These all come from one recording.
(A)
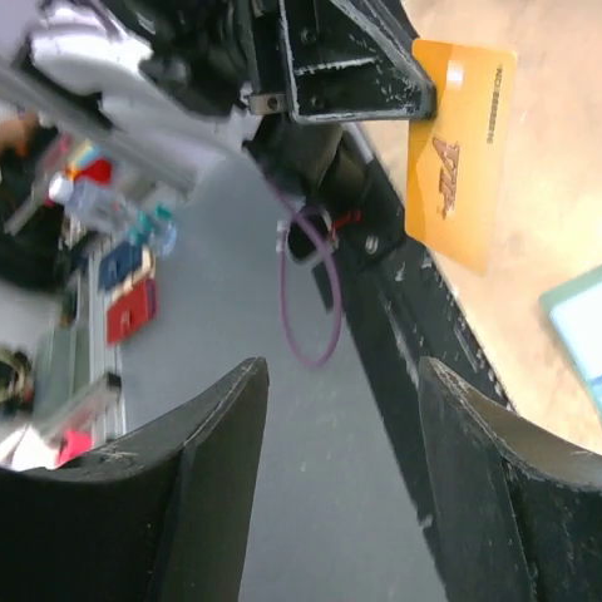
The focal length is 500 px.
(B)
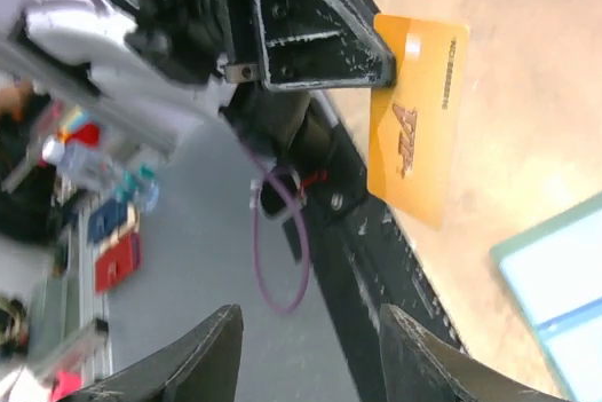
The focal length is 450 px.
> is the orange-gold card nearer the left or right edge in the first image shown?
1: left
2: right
2
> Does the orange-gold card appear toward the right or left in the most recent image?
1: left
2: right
2
